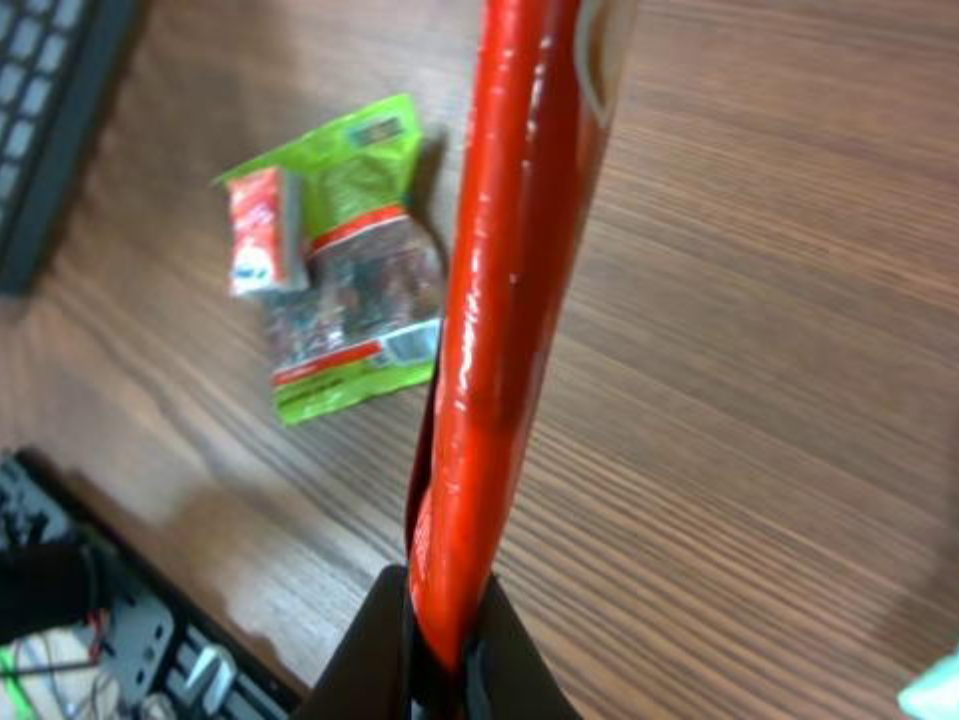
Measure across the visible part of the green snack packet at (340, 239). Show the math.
Real span ≈ 16.6 cm
Endpoints: (313, 131), (379, 393)
Span in the image = sqrt((379 - 313)^2 + (393 - 131)^2) = 270 px
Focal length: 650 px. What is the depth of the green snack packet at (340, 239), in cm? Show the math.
Depth = focal length * real span / span in the image = 650 * 16.6 / 270 = 40.0 cm
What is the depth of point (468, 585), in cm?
7.5
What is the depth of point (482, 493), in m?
0.07
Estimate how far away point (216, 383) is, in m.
0.46
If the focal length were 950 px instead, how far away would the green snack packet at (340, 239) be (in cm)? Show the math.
Depth = focal length * real span / span in the image = 950 * 16.6 / 270 = 58.4 cm
